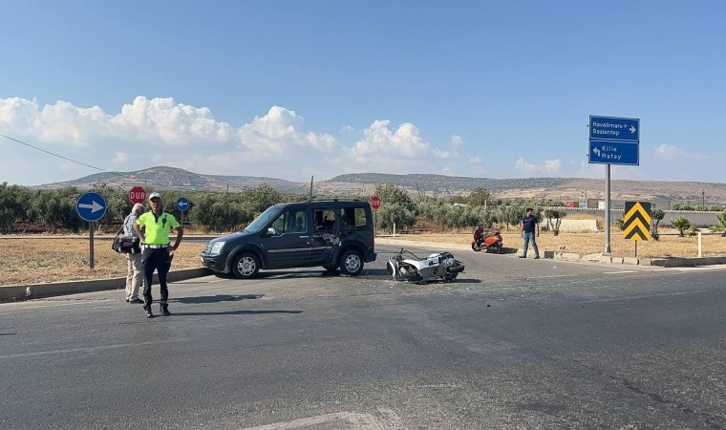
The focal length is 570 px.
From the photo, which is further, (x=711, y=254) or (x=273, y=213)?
(x=711, y=254)

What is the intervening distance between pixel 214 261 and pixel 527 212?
12.2 meters

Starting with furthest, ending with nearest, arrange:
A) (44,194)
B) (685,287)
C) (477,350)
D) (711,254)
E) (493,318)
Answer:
(44,194) > (711,254) > (685,287) > (493,318) > (477,350)

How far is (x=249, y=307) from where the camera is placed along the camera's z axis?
9781 millimetres

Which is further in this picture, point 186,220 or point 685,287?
point 186,220

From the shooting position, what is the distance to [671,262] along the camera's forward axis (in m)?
18.1

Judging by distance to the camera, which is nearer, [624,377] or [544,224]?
[624,377]

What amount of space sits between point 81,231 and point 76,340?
39059 millimetres

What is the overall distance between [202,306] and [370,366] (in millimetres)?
4746

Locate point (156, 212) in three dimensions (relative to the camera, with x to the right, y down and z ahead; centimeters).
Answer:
(-330, -4, 917)

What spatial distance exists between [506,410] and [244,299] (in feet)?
22.1

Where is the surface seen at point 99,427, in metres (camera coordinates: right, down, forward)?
(-2.03, 1.64, 4.43)

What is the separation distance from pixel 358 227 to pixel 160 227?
6.57m

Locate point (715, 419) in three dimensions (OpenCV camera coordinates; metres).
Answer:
(2.88, 1.67, 4.70)

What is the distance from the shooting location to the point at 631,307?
997 cm

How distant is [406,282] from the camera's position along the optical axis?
1333 cm

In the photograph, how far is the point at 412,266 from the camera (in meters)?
13.2

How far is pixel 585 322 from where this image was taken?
8.60 metres

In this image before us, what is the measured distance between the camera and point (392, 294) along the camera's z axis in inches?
447

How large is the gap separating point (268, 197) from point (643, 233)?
137 feet

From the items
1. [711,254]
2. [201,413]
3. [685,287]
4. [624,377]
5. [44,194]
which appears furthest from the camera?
[44,194]

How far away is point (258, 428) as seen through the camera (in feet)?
14.4

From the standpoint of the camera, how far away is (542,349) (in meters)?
6.93
